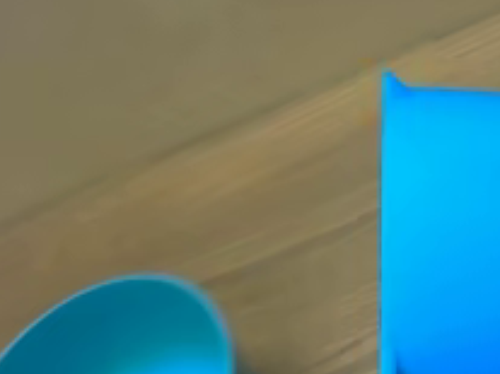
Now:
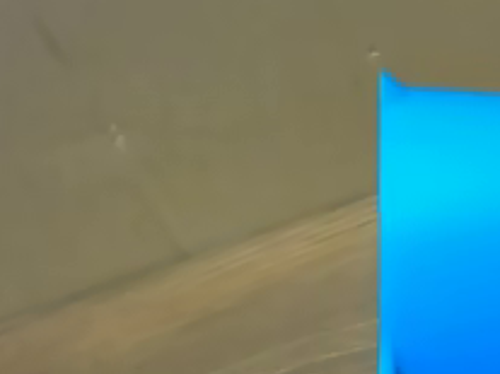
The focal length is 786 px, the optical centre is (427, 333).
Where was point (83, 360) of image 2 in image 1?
[197, 204]
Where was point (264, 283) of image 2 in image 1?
[369, 118]
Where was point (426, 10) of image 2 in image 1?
out of view
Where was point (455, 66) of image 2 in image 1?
out of view
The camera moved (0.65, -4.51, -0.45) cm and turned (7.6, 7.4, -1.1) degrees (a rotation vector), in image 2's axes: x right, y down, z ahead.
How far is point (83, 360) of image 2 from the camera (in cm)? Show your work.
Match in image 1: (197, 204)
Lens distortion: small
Without the rotation = (197, 204) rotated by (-7.6, -7.4, 1.1) degrees = (87, 300)
Shift in y = 300 - 360 = -60 px
Pixels from centre = 300 - 333 = -33 px
Depth = (focal length * move down - pixels from centre * move ahead) / shift = (786 * (-4.51) - (-33) * (-0.45)) / (-60) = (-3544.86 - 14.85) / (-60) = -3559.71 / (-60) = 59.3 cm
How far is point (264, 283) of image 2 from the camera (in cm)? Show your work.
Match in image 1: (369, 118)
Lens distortion: small
Without the rotation = (369, 118) rotated by (-7.6, -7.4, 1.1) degrees = (271, 222)
Shift in y = 222 - 283 = -61 px
Pixels from centre = 222 - 333 = -111 px
Depth = (focal length * move down - pixels from centre * move ahead) / shift = (786 * (-4.51) - (-111) * (-0.45)) / (-61) = (-3544.86 - 49.95) / (-61) = -3594.81 / (-61) = 58.9 cm
